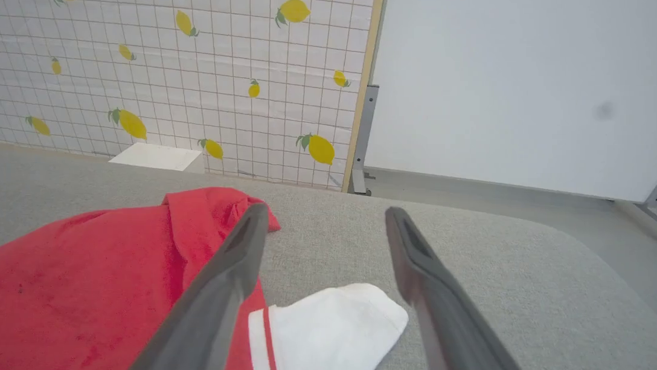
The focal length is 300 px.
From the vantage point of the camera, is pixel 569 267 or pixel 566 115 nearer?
pixel 569 267

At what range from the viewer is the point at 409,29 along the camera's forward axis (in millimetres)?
886

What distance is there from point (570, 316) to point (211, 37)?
2.867 feet

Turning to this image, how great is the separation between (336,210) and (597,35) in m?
1.021

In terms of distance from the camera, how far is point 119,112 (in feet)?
2.873

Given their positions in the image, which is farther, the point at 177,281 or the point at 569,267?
the point at 569,267

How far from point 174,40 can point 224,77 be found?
155mm

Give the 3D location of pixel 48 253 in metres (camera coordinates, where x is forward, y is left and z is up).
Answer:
(0.224, 0.225, -0.055)

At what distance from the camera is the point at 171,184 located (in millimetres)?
381

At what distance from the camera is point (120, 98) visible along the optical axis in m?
0.851

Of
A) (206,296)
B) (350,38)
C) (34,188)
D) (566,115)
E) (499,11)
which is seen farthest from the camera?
(566,115)

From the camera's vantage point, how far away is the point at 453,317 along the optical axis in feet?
0.223

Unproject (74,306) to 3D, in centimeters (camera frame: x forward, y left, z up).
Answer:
(20.4, 18.5, -8.8)

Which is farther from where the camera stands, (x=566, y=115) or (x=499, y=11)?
(x=566, y=115)

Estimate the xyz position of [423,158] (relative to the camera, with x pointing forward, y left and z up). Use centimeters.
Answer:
(110.1, -34.8, 9.8)

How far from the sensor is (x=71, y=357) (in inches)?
7.04

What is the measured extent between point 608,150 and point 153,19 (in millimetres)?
1487

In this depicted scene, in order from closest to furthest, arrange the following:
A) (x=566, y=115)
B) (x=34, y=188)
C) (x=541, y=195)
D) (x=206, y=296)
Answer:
(x=206, y=296)
(x=34, y=188)
(x=566, y=115)
(x=541, y=195)

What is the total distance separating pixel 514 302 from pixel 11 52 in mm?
1317

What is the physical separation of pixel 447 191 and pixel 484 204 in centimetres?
13.4

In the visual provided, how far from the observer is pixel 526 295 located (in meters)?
0.302

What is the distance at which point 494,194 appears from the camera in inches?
46.30

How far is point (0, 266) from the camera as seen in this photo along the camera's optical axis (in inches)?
8.43
